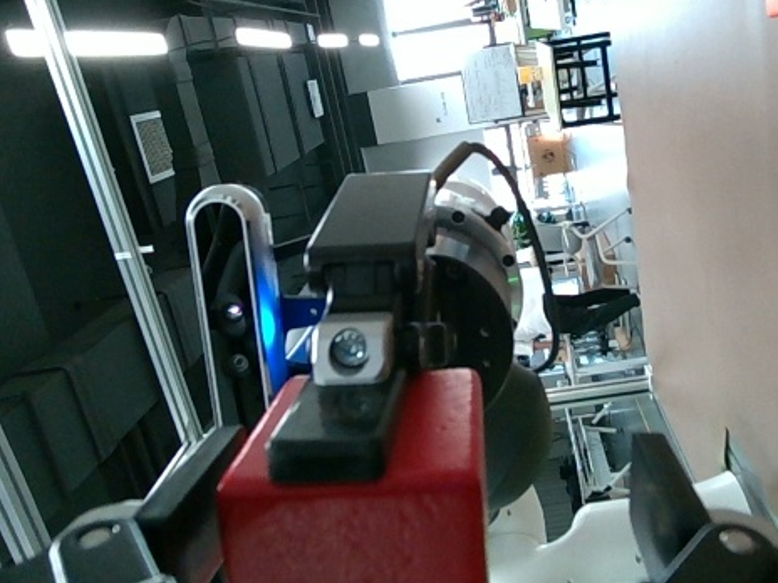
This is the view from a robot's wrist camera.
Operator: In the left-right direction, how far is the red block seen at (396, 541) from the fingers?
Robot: Left 0.3 inches
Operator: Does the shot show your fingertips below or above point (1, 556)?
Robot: Above
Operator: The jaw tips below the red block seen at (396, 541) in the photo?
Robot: No
